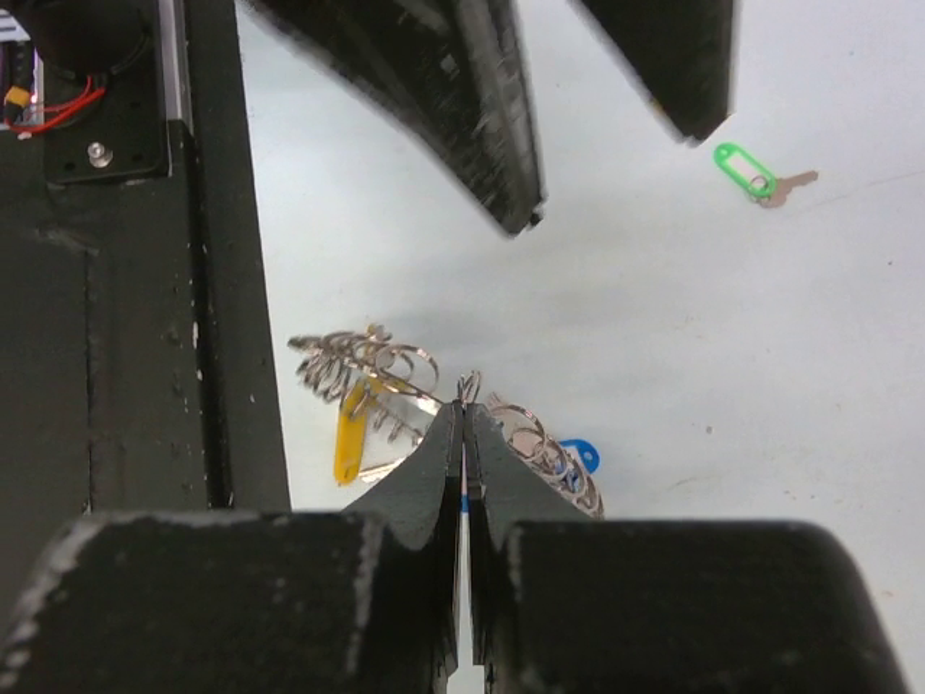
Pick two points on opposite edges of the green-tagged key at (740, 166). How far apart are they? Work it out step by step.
Actual size ≈ 5.0 cm
Edge pixels: (717, 147), (772, 193)
Apparent size = √((772 - 717)² + (193 - 147)²) = 72 px
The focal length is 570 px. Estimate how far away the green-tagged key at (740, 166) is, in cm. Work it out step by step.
Depth = focal length × actual size / apparent size = 570 × 5.0 / 72 = 39.6 cm
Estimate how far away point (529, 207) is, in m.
0.107
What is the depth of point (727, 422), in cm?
34.2
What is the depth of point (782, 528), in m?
0.034
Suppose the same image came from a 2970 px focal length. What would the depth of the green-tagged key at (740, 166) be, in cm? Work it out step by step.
Depth = focal length × actual size / apparent size = 2970 × 5.0 / 72 = 206.2 cm
